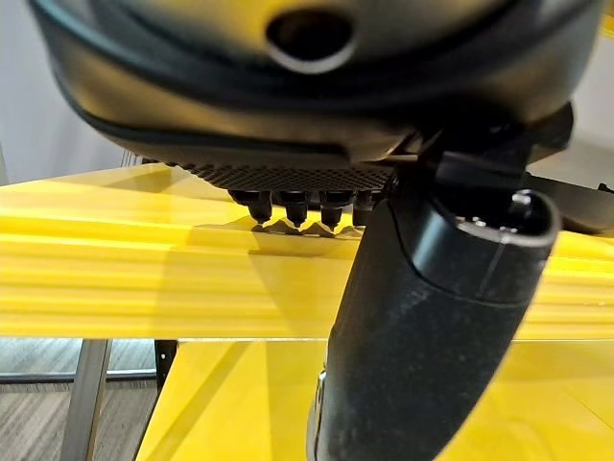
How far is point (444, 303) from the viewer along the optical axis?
0.061m

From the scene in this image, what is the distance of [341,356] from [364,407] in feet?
0.045

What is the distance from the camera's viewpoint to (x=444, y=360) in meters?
0.065

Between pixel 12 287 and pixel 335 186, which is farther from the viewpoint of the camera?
pixel 12 287

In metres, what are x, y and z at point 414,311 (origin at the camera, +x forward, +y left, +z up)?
(0.063, -0.021, -0.015)

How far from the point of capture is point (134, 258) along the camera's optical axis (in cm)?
12.2

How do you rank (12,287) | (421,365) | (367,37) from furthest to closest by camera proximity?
(12,287)
(421,365)
(367,37)

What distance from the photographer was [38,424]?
2.475 feet

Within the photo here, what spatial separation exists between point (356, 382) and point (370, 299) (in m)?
0.024

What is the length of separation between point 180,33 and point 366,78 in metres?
0.030

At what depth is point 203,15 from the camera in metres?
0.041

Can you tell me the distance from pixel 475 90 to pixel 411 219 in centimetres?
2.5

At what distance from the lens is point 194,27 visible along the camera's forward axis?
0.140ft

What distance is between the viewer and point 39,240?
0.116m

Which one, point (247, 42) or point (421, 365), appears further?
point (421, 365)

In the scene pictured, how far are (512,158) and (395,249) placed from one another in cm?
2.8

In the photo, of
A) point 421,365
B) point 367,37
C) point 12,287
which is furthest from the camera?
point 12,287

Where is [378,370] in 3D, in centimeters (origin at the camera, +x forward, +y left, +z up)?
(7.1, -1.5, -3.2)

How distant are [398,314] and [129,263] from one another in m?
0.114

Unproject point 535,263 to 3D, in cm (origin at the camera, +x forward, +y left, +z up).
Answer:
(5.5, -4.1, -0.4)

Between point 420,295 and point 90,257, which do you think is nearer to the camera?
point 420,295

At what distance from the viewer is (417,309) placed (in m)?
0.063

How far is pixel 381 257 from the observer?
0.066m
